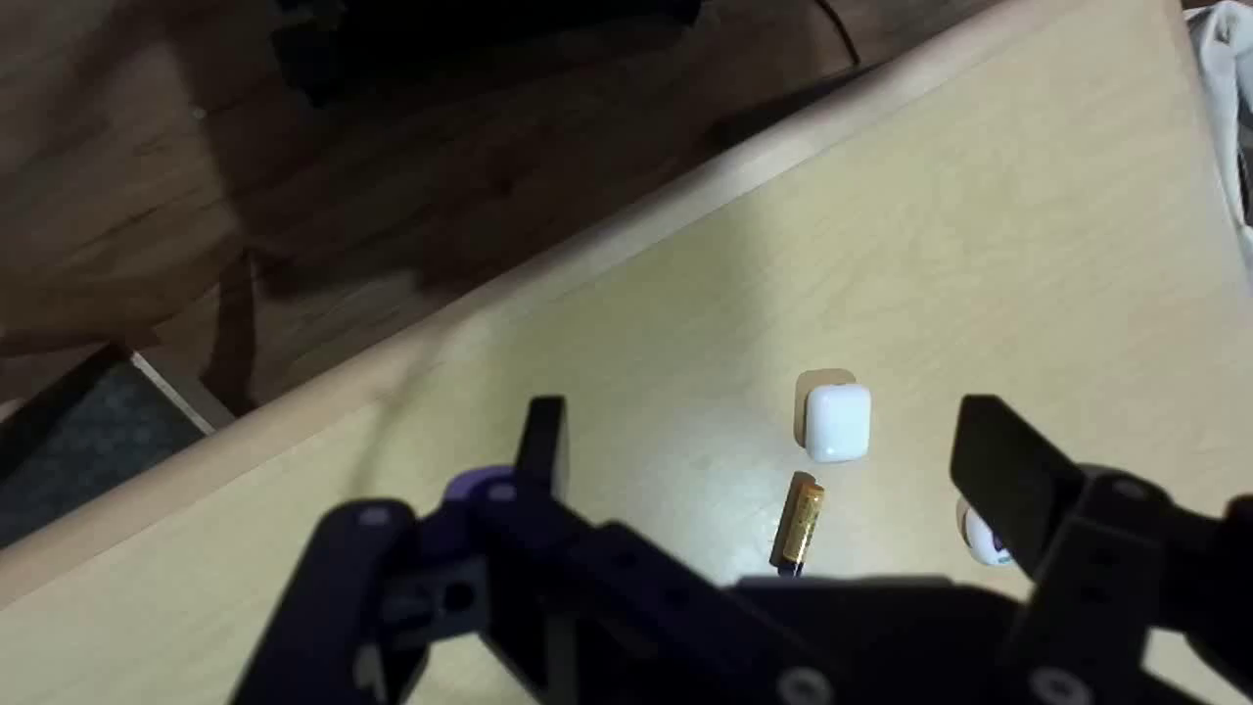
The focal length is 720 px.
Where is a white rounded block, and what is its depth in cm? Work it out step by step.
Location: (837, 404)
Endpoints: (837, 385), (837, 461)
Apparent size = 461 − 385 = 76 px
Real size ≈ 5.1 cm
Distance from the camera = focal length × real size / apparent size = 720 × 5.1 / 76 = 48.3 cm
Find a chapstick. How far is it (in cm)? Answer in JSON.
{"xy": [803, 510], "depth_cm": 50.1}
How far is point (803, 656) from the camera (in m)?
0.07
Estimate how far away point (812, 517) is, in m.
0.50
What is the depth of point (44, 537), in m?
0.43
